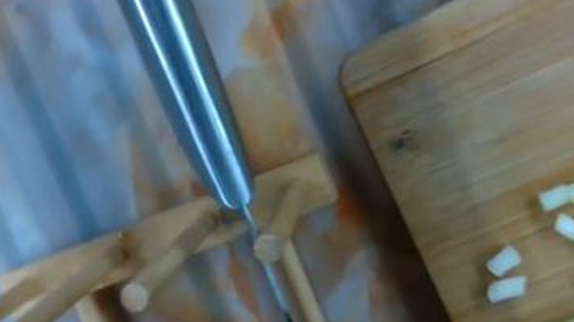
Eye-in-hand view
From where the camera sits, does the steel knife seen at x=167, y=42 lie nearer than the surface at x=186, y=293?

yes

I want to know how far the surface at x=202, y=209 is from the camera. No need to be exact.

roughly 32 centimetres

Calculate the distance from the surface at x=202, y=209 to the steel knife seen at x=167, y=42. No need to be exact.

roughly 11 centimetres

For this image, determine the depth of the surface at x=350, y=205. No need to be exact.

roughly 32 centimetres

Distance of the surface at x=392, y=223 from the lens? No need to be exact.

roughly 32 centimetres

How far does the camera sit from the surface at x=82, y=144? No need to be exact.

roughly 33 centimetres

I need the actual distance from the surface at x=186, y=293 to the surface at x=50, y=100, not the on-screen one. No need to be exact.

roughly 11 centimetres

